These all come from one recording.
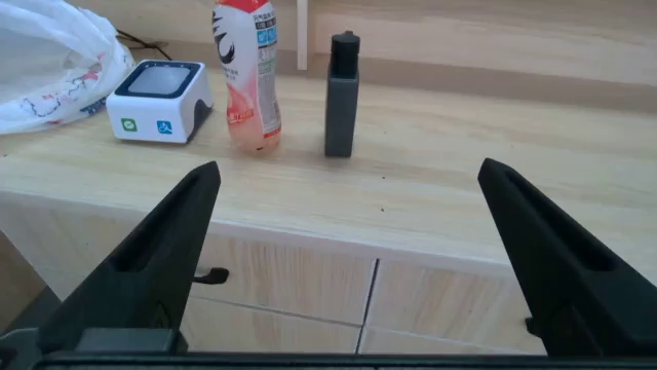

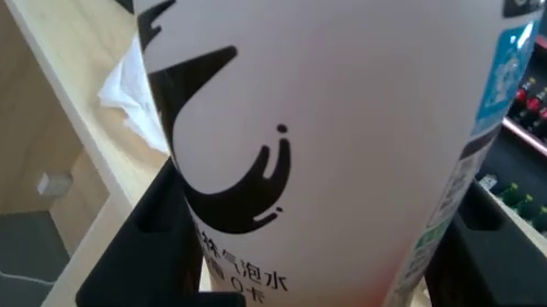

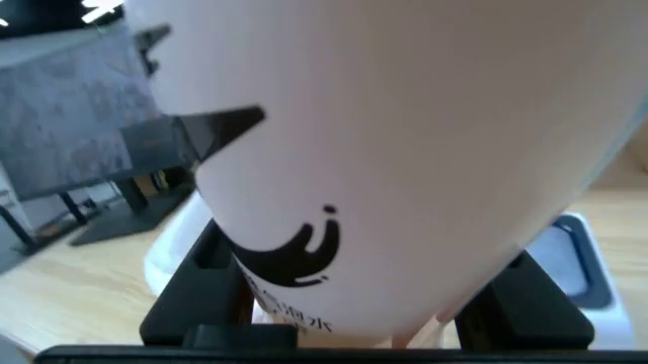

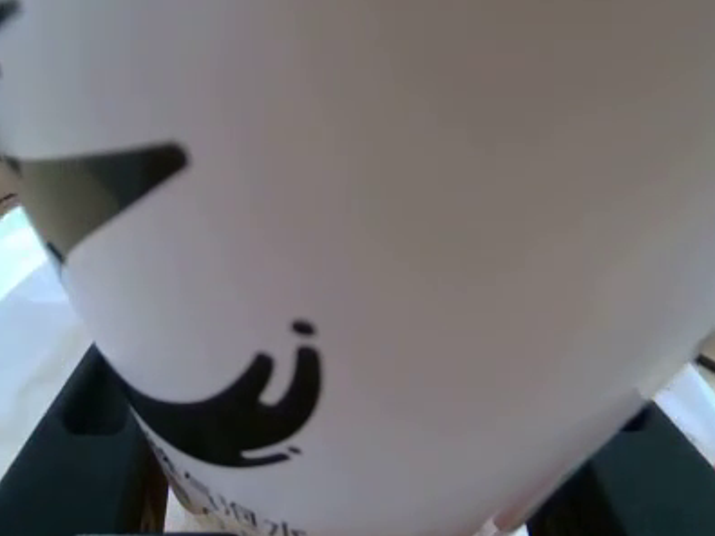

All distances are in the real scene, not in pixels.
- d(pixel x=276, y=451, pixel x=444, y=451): 0.7 in
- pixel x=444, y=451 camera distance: 2.4 in
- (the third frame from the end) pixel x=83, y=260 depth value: 15.2 in
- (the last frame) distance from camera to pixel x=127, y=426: 3.1 in
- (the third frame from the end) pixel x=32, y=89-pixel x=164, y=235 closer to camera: pixel x=164, y=235
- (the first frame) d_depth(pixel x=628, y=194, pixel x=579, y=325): 13.3 in
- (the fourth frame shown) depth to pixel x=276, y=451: 2.4 in
